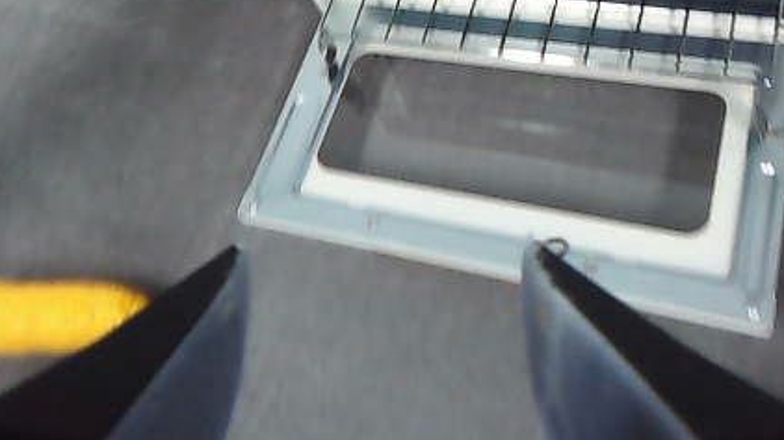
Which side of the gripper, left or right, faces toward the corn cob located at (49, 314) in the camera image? left
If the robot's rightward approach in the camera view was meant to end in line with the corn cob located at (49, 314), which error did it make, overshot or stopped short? overshot
